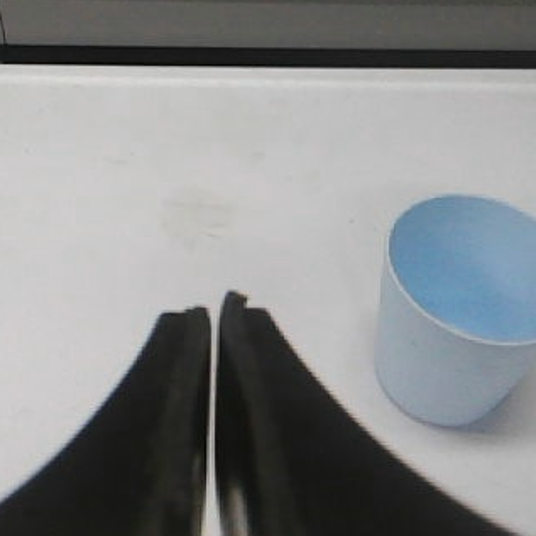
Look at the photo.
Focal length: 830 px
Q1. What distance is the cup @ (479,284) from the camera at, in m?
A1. 0.378

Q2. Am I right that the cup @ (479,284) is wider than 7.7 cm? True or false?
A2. True

